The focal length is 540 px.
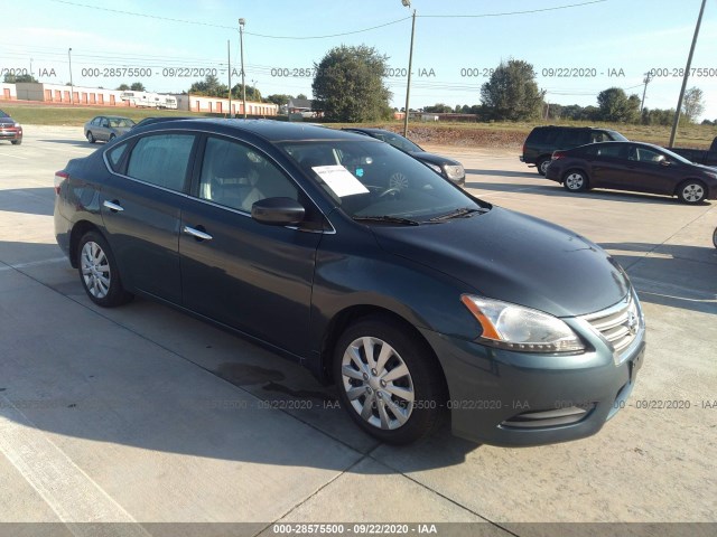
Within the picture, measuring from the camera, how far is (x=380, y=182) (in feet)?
11.9

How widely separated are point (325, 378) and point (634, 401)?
204 centimetres

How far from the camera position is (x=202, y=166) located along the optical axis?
12.3 ft

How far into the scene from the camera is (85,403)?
3.23 metres

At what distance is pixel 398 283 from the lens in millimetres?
2680

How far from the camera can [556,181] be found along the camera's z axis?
16281 millimetres

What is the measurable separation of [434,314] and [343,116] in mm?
58540

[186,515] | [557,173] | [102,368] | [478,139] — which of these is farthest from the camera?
[478,139]

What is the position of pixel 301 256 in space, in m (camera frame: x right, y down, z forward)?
(-0.33, -0.07, 3.08)

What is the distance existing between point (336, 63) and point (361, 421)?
6118cm

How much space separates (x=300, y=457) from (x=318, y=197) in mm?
1448

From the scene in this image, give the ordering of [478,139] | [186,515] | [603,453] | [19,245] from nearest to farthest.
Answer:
[186,515]
[603,453]
[19,245]
[478,139]

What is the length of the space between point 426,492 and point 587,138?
17.8 metres

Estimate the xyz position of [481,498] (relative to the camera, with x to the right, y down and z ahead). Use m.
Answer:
(0.59, 1.10, 2.55)

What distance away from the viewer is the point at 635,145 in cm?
1405

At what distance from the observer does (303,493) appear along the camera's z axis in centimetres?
254

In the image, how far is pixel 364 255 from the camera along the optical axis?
2855 mm

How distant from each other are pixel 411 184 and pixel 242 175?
46.3 inches

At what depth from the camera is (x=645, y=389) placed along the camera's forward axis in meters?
3.65

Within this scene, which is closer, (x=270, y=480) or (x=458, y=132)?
(x=270, y=480)

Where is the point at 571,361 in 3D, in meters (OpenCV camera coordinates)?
(0.98, 0.43, 2.47)

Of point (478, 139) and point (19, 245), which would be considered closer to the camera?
point (19, 245)

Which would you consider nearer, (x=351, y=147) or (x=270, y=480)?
(x=270, y=480)
